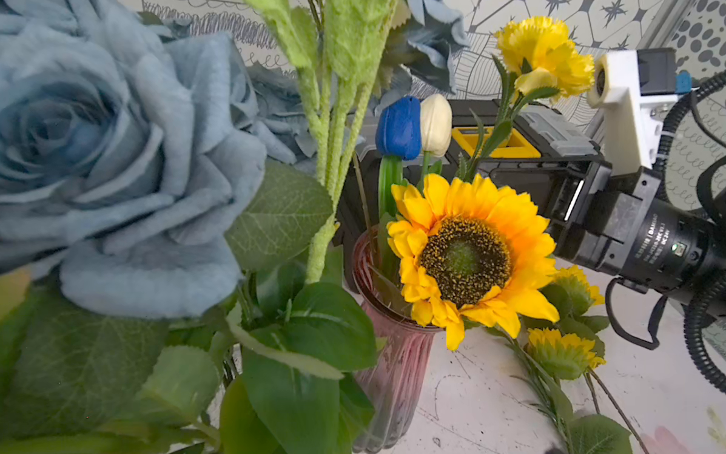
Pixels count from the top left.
[request] How far off is point x=312, y=48 from whoever took this picture? [centimeters]
[reply] 15.7 centimeters
[request] How far away from the viewer does point x=653, y=3 sit? [centimeters]
[reply] 68.5 centimeters
[request] Say how much deeper point x=487, y=14 sits than point x=399, y=394. [centimeters]
[reply] 24.3 centimeters
[request] From the camera, how far is point x=59, y=237? [centimeters]
[reply] 9.3 centimeters
[request] Point x=90, y=419 or point x=603, y=233: which one is farther away from the camera?
[reply] point x=603, y=233
[request] From point x=487, y=14, how far is point x=603, y=233? [centimeters]
[reply] 44.8 centimeters
[request] How far is point x=59, y=237 to point x=312, y=48? [centimeters]
[reply] 10.2 centimeters
[request] If you stretched a string from point x=90, y=419 straight to point x=399, y=394, how long would it be? [centimeters]
[reply] 28.2 centimeters
